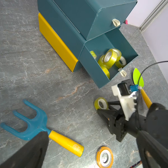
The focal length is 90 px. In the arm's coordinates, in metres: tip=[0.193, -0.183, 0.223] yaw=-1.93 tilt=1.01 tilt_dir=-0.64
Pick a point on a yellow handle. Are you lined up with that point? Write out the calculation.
Yellow handle: pixel (66, 143)
Going straight down, the gripper lands at: (61, 135)
Gap right in the image ≈ 0.015 m
Gap up in the image ≈ -0.016 m
Image right, in the arm's axes = (cos(yaw), sin(yaw)) = (cos(-1.93), sin(-1.93)) = (-0.352, -0.936)
Image up, in the arm's axes = (-sin(yaw), cos(yaw)) = (0.936, -0.352)
Move = gap right × image right + gap up × image up = 0.015 × (-0.352, -0.936) + (-0.016) × (0.936, -0.352) = (-0.020, -0.008) m
Target = tip + move = (0.193, -0.183) + (-0.020, -0.008) = (0.173, -0.191) m
Distance to move = √((-0.020)² + (-0.008)²) = 0.022 m
Lined up (within 0.02 m)? 0.022 ≥ 0.02, so no
